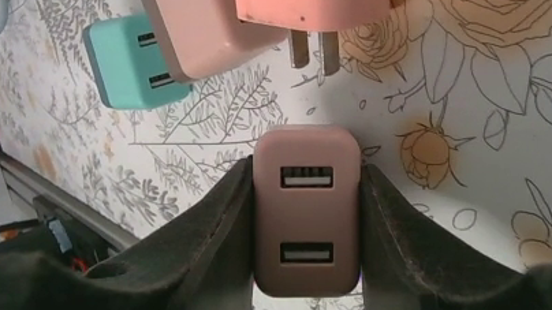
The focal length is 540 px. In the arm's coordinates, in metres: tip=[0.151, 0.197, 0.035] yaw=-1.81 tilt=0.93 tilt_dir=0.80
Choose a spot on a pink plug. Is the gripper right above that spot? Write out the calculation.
Pink plug: pixel (306, 231)
Where the gripper would land: (370, 145)
Offset right in the picture ≈ 0.018 m, ignoring height (the point only appears left of the landing spot because of the viewpoint)
Offset up in the picture ≈ 0.000 m
Picture right, in the arm's axes = (cos(yaw), sin(yaw)) = (cos(-1.81), sin(-1.81)) = (-0.237, -0.972)
Picture up, in the arm's axes = (-sin(yaw), cos(yaw)) = (0.972, -0.237)
Move = offset right × picture right + offset up × picture up = 0.018 × (-0.237, -0.972) + 0.000 × (0.972, -0.237) = (-0.004, -0.017) m
New position = tip + move = (0.151, 0.197) + (-0.004, -0.017) = (0.147, 0.180) m
Distance to move = √((-0.004)² + (-0.017)²) = 0.017 m
Lined up (within 0.02 m)? 0.017 < 0.02, so yes
